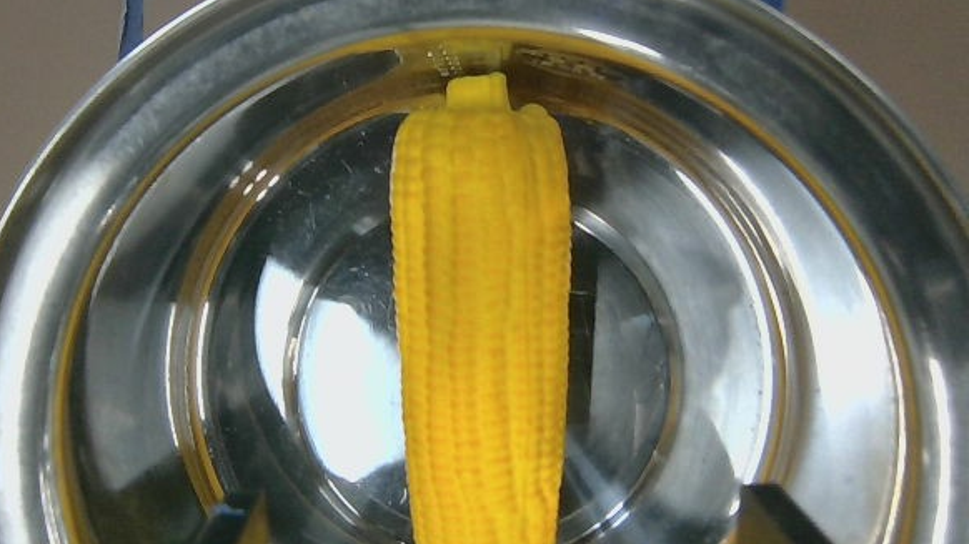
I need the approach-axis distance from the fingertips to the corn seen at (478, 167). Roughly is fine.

roughly 0.05 m

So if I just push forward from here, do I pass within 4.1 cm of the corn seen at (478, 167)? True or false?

false

